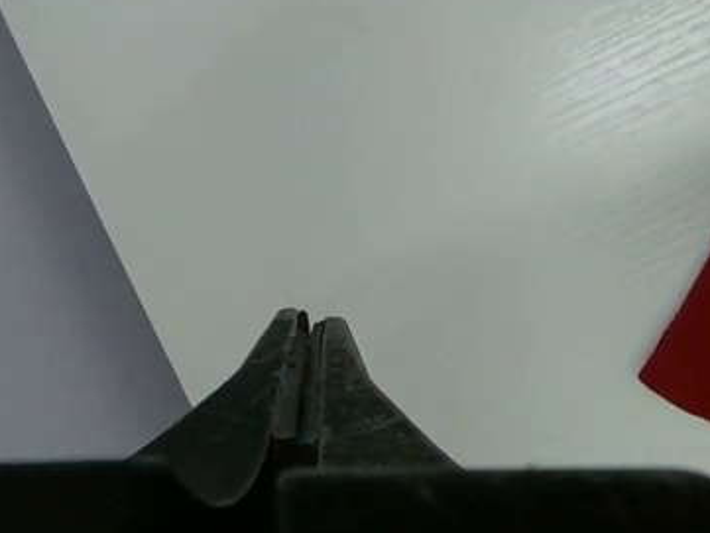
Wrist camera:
Between the surface at (235, 439) and the surface at (148, 144), what's the distance?

13.1 inches

What depth does the camera see the surface at (524, 274) at?

11.8 inches

Taking 22 inches as the threshold, is the surface at (14, 26) beyond it from the camera? Reply YES or NO.

NO

Which is closer: the surface at (573, 61), the surface at (235, 439)?

The surface at (235, 439)

What distance separates the surface at (107, 2) from the camera?

15.0 inches

So how far away from us is the surface at (122, 203) in this picture?

16.4 inches

Give me the depth of the surface at (148, 144).

15.5 inches

How far from the surface at (14, 26) is the surface at (524, 274)?

12.5 inches

